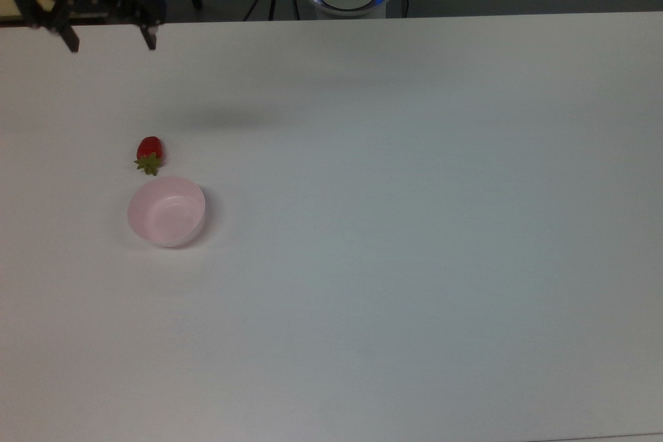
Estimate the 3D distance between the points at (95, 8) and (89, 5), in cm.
0.7
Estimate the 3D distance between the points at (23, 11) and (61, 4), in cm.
5.1
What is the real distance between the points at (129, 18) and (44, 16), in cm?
9.9
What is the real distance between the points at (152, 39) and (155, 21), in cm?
4.0
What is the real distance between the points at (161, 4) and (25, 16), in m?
0.144
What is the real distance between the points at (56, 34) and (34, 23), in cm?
2.8
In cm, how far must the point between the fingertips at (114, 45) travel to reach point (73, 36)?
4.5
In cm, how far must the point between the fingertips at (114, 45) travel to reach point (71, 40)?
4.5
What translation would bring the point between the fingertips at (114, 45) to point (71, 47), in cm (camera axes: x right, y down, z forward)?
-4.2, 0.9, -1.9
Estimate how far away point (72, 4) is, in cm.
59.0
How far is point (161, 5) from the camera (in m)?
0.637
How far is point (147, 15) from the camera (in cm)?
63.8
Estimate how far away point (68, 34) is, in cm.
65.1
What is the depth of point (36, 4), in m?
0.620
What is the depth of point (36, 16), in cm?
62.1
